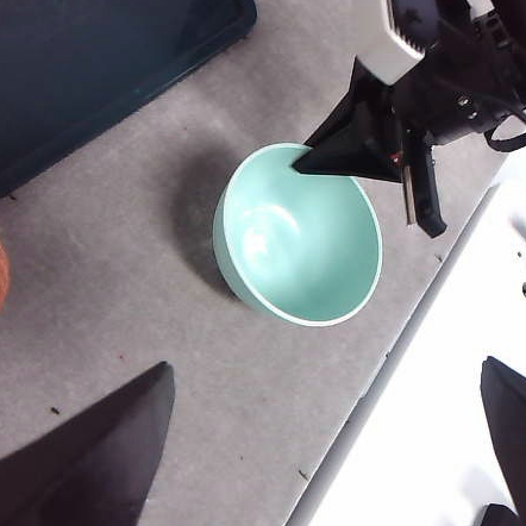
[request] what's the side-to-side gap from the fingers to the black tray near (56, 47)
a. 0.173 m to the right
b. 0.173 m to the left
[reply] b
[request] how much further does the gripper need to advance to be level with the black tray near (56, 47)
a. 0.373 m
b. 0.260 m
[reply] b
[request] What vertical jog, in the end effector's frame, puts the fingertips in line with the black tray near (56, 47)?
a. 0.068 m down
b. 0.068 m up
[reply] b
